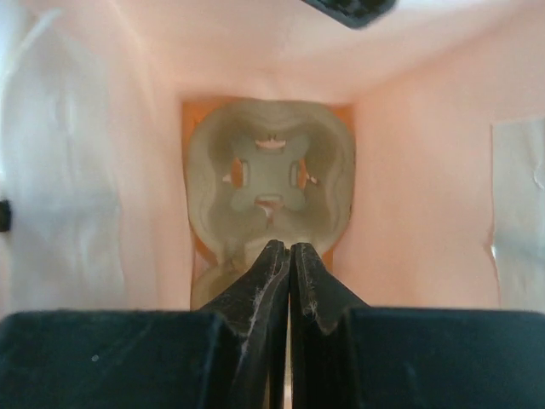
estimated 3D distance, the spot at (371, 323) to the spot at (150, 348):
2 cm
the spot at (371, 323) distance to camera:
3 cm
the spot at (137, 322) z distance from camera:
3 cm
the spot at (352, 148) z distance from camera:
18 cm
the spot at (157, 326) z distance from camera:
3 cm
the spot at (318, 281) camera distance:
10 cm
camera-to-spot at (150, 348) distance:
3 cm
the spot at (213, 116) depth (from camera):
17 cm
